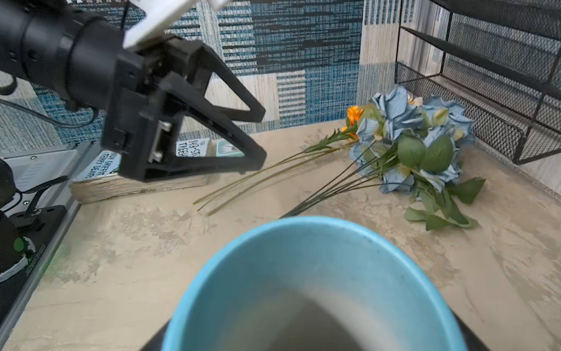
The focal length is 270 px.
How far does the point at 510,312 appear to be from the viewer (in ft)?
0.864

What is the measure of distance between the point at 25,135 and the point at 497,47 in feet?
3.071

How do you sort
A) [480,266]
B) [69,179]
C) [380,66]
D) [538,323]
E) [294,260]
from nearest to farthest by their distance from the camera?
[294,260], [538,323], [480,266], [69,179], [380,66]

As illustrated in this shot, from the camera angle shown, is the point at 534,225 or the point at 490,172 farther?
the point at 490,172

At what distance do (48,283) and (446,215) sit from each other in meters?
0.506

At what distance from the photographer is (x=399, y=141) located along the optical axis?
33.5 cm

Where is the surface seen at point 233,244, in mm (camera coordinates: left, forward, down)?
(13, 83, 19)

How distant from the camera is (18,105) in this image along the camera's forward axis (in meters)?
0.595

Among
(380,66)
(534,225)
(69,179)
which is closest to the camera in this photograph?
(534,225)

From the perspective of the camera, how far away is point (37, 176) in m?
0.552

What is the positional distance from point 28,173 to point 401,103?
26.10 inches

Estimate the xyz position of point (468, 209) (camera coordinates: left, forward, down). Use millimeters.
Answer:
(-283, 380, 48)

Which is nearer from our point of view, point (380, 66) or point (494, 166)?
point (494, 166)

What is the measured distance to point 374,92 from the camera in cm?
70.3

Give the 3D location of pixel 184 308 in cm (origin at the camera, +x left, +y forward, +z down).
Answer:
(2.2, 7.0, 3.0)

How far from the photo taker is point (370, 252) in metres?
0.084

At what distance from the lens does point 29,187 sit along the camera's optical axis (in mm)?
525

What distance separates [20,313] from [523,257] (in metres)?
0.585

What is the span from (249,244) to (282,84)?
1.995ft

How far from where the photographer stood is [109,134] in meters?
0.184

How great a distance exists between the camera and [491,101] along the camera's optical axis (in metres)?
0.475

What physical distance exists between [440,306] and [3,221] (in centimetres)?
46.2

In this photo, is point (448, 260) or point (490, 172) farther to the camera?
point (490, 172)
